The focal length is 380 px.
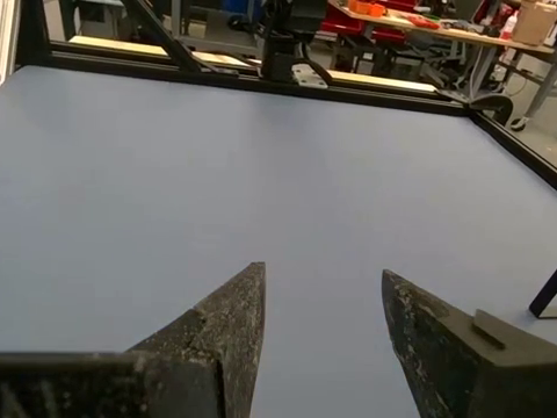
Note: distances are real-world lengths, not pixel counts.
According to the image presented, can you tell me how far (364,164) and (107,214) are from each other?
0.958ft

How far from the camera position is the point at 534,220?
16.64 inches

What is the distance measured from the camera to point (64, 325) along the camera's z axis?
223 mm

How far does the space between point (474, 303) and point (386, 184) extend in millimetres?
171

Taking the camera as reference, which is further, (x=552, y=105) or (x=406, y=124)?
(x=552, y=105)

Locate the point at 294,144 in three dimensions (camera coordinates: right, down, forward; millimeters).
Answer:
(20, -79, 468)

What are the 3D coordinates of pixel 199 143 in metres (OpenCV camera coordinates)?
(-0.090, -0.074, 0.429)

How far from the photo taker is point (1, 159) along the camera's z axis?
0.341 metres

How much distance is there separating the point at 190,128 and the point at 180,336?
41.8cm

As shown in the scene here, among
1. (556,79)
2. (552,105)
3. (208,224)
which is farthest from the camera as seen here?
(552,105)

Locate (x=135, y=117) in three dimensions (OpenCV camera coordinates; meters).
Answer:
(-0.171, -0.109, 0.453)

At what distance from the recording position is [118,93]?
50.5 centimetres

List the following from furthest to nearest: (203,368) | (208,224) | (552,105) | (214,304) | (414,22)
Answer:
(552,105) → (414,22) → (208,224) → (214,304) → (203,368)

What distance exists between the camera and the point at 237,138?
0.454 meters

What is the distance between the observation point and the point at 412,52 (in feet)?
9.083

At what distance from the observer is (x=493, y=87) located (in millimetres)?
3628

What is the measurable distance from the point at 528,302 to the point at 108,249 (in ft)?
1.108

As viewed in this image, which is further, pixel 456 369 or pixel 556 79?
pixel 556 79

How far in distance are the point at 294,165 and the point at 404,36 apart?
9.497ft

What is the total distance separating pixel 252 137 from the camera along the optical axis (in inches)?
18.24

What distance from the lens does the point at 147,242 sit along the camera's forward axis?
0.290 meters

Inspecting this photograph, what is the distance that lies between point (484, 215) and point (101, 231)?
0.381 metres

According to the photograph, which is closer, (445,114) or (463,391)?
(463,391)
